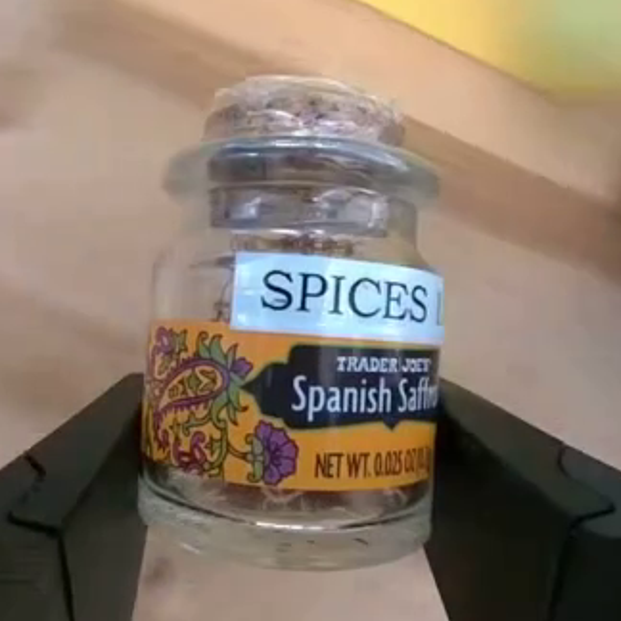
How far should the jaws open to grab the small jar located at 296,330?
The breadth of the small jar located at 296,330 is about 39 millimetres.
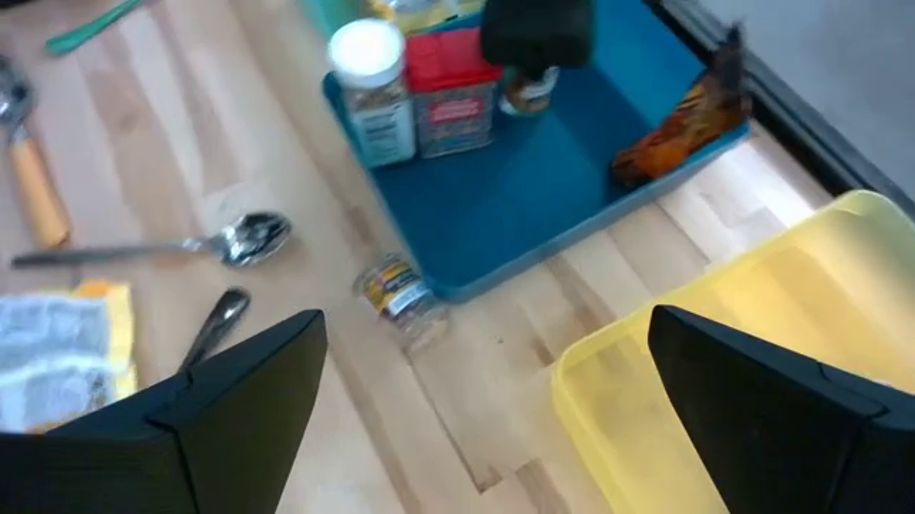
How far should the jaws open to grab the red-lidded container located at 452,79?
The breadth of the red-lidded container located at 452,79 is about 56 millimetres.
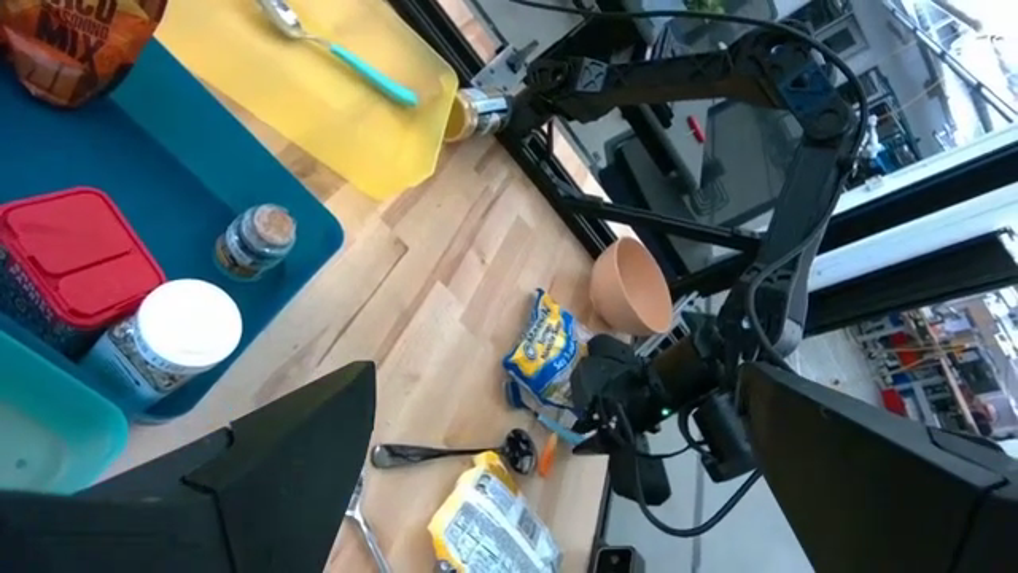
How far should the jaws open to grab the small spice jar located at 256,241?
The breadth of the small spice jar located at 256,241 is about 39 millimetres.
